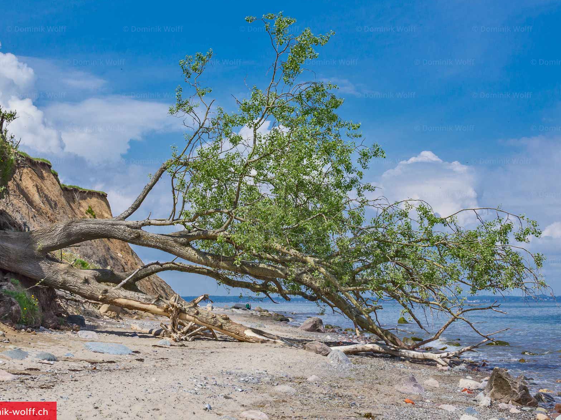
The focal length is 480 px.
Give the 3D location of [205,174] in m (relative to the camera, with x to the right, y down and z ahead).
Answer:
(-1.87, -0.90, 11.97)

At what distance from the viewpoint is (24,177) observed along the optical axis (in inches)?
992

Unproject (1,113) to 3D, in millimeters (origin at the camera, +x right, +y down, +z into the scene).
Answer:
(-6730, -2332, 11359)

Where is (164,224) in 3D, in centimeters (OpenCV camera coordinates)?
(-302, 39, 1243)

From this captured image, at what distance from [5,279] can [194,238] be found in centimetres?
462

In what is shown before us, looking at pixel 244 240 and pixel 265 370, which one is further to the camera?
pixel 244 240

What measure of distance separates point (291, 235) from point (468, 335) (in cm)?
1460

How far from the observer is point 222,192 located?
1228cm

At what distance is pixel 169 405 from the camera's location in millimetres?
5720

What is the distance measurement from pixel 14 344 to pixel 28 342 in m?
0.42

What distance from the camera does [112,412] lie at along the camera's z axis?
5121mm

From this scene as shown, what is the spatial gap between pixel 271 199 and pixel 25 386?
22.1ft

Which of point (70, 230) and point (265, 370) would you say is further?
point (70, 230)

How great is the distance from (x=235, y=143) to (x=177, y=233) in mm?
2821

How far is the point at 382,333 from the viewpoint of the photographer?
12.5 metres

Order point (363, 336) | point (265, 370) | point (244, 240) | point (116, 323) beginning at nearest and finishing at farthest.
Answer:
1. point (265, 370)
2. point (244, 240)
3. point (116, 323)
4. point (363, 336)

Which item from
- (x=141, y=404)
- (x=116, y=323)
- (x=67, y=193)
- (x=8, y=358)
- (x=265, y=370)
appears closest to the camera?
(x=141, y=404)

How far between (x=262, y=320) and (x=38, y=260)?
15858 mm

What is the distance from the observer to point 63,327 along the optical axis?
11.4m

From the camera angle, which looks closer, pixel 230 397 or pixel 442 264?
pixel 230 397

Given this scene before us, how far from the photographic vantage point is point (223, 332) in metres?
12.4

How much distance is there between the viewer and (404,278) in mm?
11821

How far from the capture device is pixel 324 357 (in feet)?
36.8
